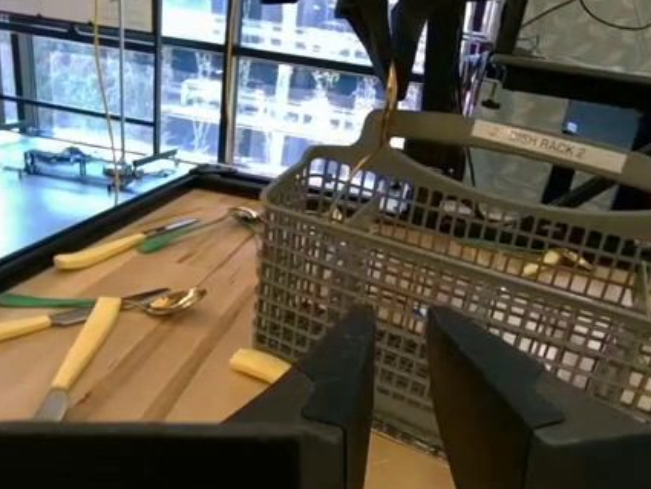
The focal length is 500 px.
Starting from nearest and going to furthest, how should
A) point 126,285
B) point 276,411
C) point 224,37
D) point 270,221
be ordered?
point 276,411, point 270,221, point 126,285, point 224,37

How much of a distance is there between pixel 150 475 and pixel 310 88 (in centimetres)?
352.2

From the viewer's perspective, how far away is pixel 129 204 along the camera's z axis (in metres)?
0.644

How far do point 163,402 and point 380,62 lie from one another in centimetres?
28.5

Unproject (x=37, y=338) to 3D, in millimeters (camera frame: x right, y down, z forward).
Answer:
(-228, 74, 398)

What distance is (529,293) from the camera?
0.282m

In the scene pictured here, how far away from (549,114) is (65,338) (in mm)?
1562

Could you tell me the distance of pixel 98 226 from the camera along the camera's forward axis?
57.8 cm

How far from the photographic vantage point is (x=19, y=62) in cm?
354.4

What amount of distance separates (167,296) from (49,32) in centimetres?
377.6

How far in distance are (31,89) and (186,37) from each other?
48.13 inches

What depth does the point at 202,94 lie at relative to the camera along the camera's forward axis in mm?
3466

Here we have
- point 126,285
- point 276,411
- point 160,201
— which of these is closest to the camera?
point 276,411

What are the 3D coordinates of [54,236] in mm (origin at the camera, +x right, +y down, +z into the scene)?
(-277, -8, 514)

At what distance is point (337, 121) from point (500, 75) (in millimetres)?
2474

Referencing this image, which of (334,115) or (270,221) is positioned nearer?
(270,221)

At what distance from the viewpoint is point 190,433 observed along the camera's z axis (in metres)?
0.035

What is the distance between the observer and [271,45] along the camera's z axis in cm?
332.8

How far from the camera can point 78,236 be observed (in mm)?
540

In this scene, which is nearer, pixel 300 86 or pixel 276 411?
pixel 276 411

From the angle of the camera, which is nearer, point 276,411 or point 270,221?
point 276,411

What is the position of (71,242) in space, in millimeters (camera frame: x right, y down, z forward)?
(-266, -2, 527)

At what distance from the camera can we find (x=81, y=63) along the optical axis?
3482 mm
